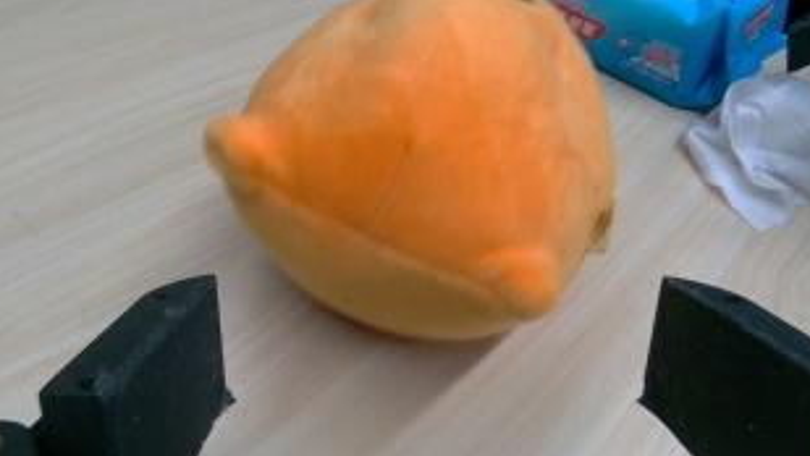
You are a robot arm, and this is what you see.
The real width of the plush is roughly 12 centimetres.
Looking at the plush and the white textured cloth wipe, what sits nearer the lens is the plush.
In the real scene, the white textured cloth wipe at (779, 148) and the plush at (410, 158) are separated by 26 centimetres, point to point.
